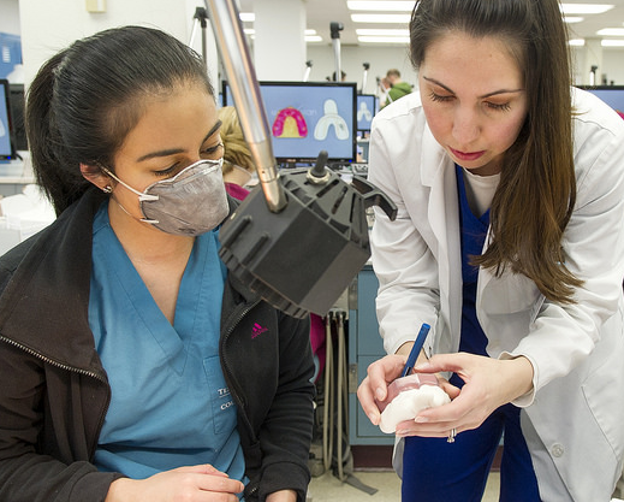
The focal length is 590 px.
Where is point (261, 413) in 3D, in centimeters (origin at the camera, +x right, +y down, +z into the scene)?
(-9, 28, 104)

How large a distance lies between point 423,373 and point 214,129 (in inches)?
19.2

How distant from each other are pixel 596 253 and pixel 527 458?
16.9 inches

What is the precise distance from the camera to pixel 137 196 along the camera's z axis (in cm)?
92

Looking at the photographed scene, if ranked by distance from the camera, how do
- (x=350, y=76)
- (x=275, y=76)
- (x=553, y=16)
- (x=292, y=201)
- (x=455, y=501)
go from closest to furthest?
(x=292, y=201), (x=553, y=16), (x=455, y=501), (x=275, y=76), (x=350, y=76)

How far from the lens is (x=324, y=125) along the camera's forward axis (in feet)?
9.52

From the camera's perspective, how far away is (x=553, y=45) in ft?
2.65

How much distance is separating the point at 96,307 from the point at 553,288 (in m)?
0.73

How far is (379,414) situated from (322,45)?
48.1 ft

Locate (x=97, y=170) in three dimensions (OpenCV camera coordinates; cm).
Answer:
(-34, -13, 94)

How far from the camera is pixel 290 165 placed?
113 inches

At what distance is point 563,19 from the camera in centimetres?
82

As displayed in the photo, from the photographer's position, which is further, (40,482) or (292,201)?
(40,482)

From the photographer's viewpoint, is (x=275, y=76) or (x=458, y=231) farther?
(x=275, y=76)

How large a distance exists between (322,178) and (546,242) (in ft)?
1.98

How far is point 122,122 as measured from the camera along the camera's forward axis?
2.89 feet

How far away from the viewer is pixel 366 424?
7.34ft

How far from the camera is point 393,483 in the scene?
2.28 m

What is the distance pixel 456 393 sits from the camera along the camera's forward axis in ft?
2.72

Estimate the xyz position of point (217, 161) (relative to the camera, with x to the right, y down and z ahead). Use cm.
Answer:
(-15, -14, 91)

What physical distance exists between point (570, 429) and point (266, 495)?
1.81ft

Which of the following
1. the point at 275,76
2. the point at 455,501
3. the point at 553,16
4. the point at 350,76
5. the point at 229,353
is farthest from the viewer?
the point at 350,76

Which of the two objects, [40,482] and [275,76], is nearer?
[40,482]
